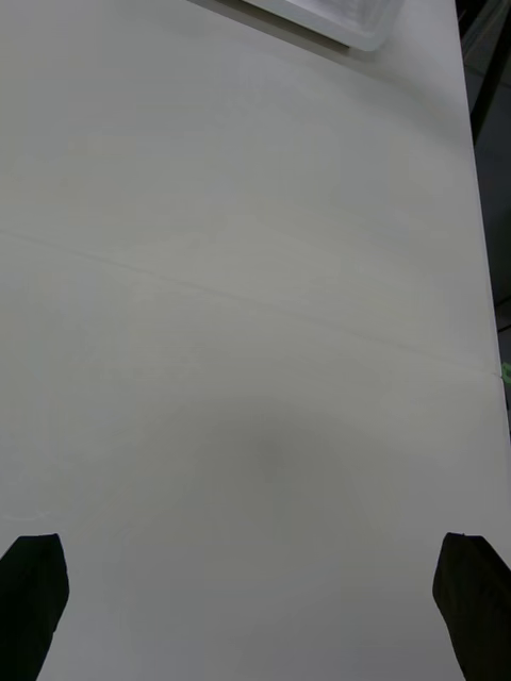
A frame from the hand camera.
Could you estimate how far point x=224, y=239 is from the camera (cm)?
around 42.0 centimeters
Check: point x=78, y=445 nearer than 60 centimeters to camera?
yep
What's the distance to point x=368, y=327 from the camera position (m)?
around 0.427 meters
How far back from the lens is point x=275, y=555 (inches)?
around 12.4 inches
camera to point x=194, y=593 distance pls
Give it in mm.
around 290 millimeters
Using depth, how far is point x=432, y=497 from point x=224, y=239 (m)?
around 0.311 meters
